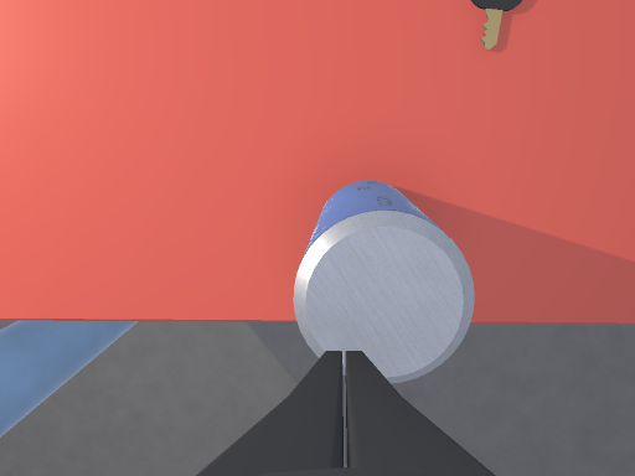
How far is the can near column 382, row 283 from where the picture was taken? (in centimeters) I'd say 14.7 cm.
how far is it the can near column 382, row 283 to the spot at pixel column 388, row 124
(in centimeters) About 14.3 cm apart.
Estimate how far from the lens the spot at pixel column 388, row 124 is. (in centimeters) It's 26.9 cm away.
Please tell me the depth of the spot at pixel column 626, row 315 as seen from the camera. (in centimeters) Close to 28.0 cm.
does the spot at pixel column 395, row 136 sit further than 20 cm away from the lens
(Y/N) Y
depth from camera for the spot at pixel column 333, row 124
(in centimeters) 27.1 cm or so.
